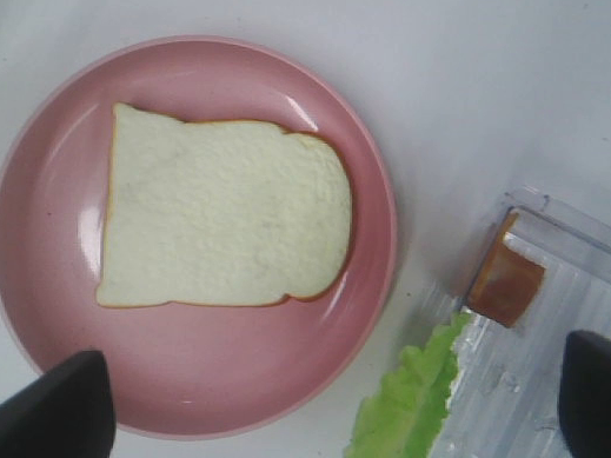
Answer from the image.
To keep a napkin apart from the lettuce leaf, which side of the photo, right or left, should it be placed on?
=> left
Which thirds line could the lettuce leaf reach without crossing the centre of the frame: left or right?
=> right
